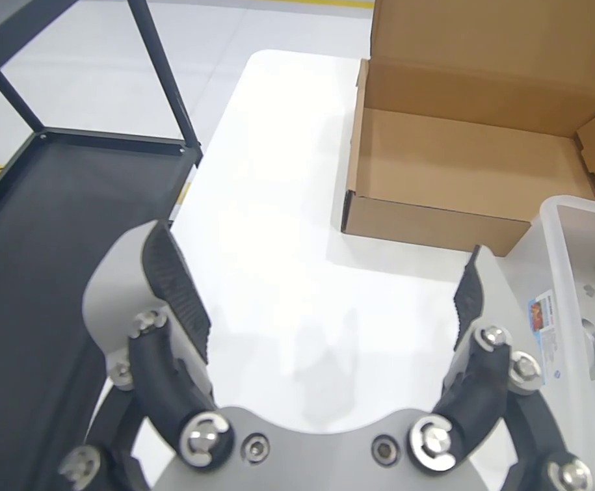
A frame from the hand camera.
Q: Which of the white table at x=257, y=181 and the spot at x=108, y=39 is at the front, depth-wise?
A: the white table at x=257, y=181
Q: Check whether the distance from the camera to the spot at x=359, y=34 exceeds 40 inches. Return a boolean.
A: true
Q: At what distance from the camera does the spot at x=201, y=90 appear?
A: 117.9 centimetres
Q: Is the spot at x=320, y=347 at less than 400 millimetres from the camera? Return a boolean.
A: true
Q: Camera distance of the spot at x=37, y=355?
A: 41.4 centimetres
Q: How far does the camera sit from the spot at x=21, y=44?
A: 26.1 centimetres
